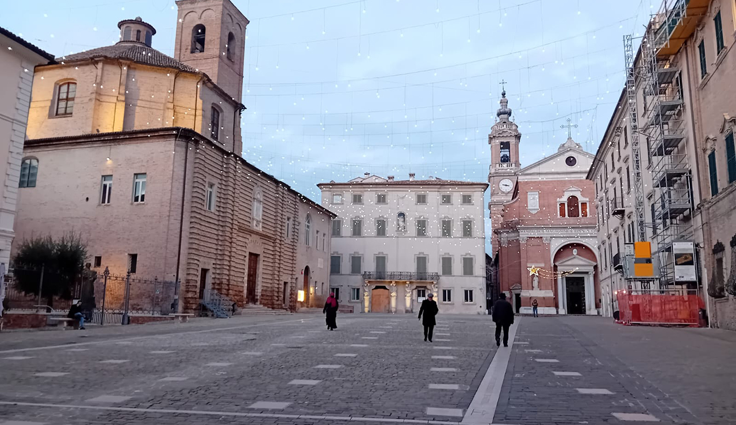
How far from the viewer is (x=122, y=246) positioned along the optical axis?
27.4 metres

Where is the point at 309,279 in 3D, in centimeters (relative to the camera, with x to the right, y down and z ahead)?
(-443, 513, 4394)

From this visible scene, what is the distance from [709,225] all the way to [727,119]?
382 cm

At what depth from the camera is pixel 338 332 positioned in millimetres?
17594

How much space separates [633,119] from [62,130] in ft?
101

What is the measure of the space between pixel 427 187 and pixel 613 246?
19.0 meters

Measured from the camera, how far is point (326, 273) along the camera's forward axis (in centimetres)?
4756

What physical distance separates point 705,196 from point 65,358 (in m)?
20.2

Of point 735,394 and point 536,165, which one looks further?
point 536,165

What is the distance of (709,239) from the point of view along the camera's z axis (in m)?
20.0

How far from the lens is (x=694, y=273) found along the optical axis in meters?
21.0

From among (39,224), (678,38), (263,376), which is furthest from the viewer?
(39,224)

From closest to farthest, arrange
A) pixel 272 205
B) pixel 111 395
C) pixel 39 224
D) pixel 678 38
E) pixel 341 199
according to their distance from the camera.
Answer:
pixel 111 395
pixel 678 38
pixel 39 224
pixel 272 205
pixel 341 199

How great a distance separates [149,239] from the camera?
27031 mm

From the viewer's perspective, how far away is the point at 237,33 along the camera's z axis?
4169cm

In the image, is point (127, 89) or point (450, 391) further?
point (127, 89)

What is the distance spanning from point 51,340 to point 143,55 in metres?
24.6

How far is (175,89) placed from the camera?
34.5 metres

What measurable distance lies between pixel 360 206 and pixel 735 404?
156 feet

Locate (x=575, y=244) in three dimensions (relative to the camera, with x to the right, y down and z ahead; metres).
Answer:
(18.90, 2.90, 52.62)

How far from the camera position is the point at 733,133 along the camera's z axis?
1783cm

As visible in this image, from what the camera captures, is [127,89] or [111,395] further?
[127,89]

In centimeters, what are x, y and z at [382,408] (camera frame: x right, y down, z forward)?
(15, 203, 601)
